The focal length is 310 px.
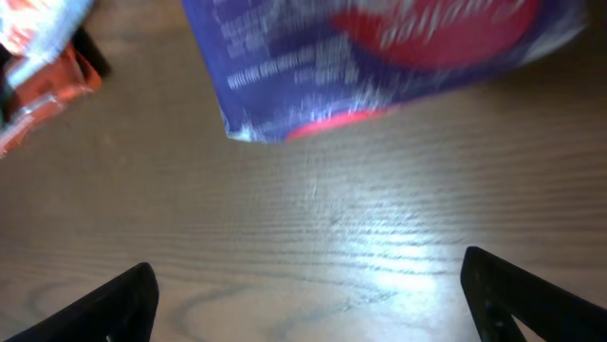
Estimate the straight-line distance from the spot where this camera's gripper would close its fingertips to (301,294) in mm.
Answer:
131

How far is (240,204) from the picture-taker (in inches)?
8.07

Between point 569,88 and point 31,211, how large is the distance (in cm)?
40.2

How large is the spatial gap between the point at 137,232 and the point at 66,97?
11.1 cm

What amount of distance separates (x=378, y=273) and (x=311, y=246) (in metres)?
0.04

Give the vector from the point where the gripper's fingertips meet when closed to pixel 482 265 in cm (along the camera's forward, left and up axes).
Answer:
(-1.4, -4.8, 0.9)

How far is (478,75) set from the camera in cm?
9.2

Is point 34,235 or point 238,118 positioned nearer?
point 238,118

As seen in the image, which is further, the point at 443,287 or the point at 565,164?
the point at 443,287

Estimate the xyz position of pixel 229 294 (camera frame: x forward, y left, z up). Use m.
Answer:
(0.238, 0.056, -0.097)

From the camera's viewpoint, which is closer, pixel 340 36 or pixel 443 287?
pixel 340 36

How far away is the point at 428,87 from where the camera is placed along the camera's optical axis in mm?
96

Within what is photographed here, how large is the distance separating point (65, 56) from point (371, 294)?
24.3cm

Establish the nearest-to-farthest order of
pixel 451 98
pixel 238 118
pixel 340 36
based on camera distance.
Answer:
pixel 340 36
pixel 238 118
pixel 451 98

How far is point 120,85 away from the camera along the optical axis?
20.3 cm

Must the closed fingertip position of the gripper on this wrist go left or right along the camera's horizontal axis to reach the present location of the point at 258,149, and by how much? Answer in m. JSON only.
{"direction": "left", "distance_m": 0.025}

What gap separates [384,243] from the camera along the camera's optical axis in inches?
7.15

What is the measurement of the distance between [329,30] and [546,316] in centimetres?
9.1

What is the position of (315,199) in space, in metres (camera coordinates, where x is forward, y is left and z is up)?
(0.186, -0.009, -0.018)

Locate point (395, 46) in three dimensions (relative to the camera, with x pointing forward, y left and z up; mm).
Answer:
(94, -29, 38)

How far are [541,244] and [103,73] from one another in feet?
0.92

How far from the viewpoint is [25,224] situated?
0.29 meters

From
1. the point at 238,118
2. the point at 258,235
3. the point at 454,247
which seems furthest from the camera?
the point at 258,235

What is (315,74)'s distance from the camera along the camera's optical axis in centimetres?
10.4

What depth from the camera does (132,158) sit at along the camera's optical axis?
8.71 inches

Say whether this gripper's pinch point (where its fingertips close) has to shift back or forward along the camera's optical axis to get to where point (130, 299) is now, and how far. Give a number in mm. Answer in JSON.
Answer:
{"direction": "back", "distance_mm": 23}

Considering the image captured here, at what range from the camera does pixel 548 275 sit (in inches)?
6.25
